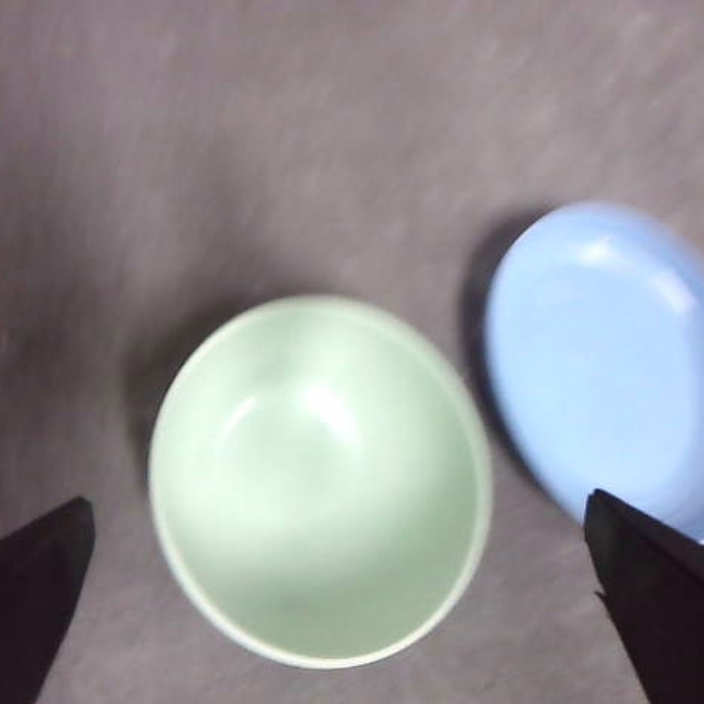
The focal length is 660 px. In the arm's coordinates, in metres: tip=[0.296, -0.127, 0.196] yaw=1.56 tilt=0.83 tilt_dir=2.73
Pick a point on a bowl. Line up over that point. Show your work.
Bowl: at (319, 481)
Spot straight below the gripper: (178, 575)
Offset right in the picture ~ 0.058 m
Offset up in the picture ~ 0.042 m
Picture right, in the arm's axes = (cos(yaw), sin(yaw)) = (cos(1.56), sin(1.56)) = (0.011, 1.000)
Picture up, in the arm's axes = (-sin(yaw), cos(yaw)) = (-1.000, 0.011)
Move = offset right * picture right + offset up * picture up = 0.058 * (0.011, 1.000) + 0.042 * (-1.000, 0.011) = (-0.041, 0.058) m
New position = tip + move = (0.296, -0.127) + (-0.041, 0.058) = (0.255, -0.069) m
Length of the move = sqrt((-0.041)**2 + 0.058**2) = 0.071 m
Lined up to begin with (within 0.02 m)? 0.071 >= 0.02, so no
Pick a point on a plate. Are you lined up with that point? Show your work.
Plate: at (627, 368)
Spot straight below the gripper: (178, 575)
Offset right in the picture ~ 0.252 m
Offset up in the picture ~ 0.123 m
Picture right, in the arm's axes = (cos(yaw), sin(yaw)) = (cos(1.56), sin(1.56)) = (0.011, 1.000)
Picture up, in the arm's axes = (-sin(yaw), cos(yaw)) = (-1.000, 0.011)
Move = offset right * picture right + offset up * picture up = 0.252 * (0.011, 1.000) + 0.123 * (-1.000, 0.011) = (-0.120, 0.253) m
New position = tip + move = (0.296, -0.127) + (-0.120, 0.253) = (0.176, 0.126) m
Length of the move = sqrt((-0.120)**2 + 0.253**2) = 0.280 m
Lined up (within 0.02 m)? 0.280 >= 0.02, so no
